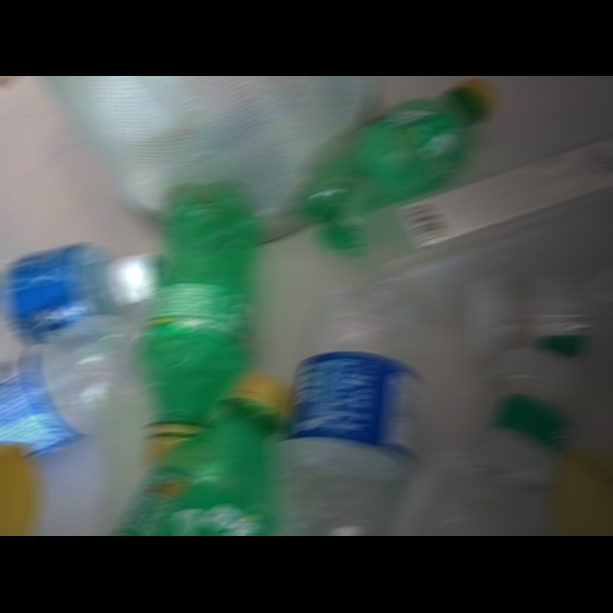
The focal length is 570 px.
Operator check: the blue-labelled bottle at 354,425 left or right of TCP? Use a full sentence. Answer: Measured against the claw, the blue-labelled bottle at 354,425 lies right.
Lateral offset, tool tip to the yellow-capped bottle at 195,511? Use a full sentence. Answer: The off-center distance of the yellow-capped bottle at 195,511 from the gripper centerline is 3.9 cm to the left.
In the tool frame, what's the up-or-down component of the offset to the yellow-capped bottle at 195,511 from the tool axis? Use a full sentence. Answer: Measured in the wrist cam image, the yellow-capped bottle at 195,511's vertical distance from the end effector's aim line is 11.7 cm down.
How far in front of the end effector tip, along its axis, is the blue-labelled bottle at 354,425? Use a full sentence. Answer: In the gripper's forward direction, the gap from the tips to the blue-labelled bottle at 354,425 measures 11.8 cm.
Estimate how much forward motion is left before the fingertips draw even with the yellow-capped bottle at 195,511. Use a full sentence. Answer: To be level with the yellow-capped bottle at 195,511, the gripper must still advance 9.2 cm.
